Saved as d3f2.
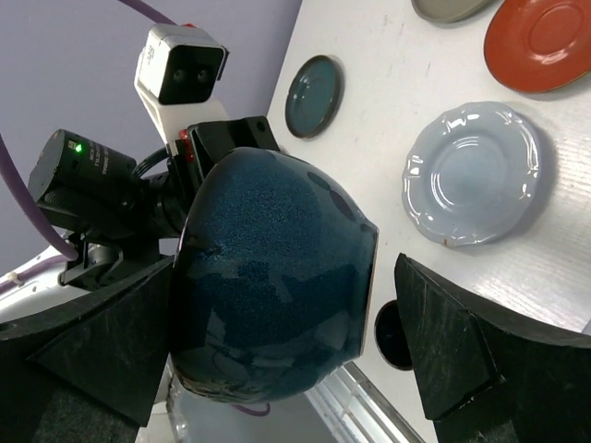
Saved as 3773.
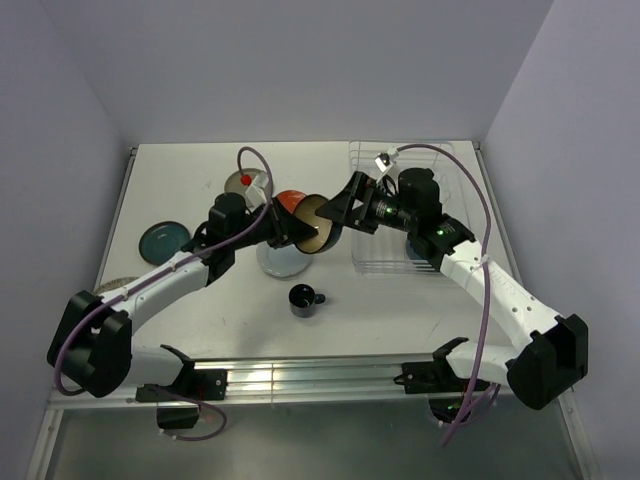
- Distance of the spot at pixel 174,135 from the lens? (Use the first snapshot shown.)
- 23.0 cm.
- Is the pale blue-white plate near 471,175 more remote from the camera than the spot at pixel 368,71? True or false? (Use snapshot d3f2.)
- False.
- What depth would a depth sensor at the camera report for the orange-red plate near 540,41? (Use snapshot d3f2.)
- 33.1 cm.
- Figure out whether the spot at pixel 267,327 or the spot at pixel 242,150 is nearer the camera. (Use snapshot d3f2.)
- The spot at pixel 267,327.
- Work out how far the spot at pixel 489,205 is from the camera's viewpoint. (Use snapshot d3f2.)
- 35.4 cm.
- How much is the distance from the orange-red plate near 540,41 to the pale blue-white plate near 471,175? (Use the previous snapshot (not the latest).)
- 13.4 cm.
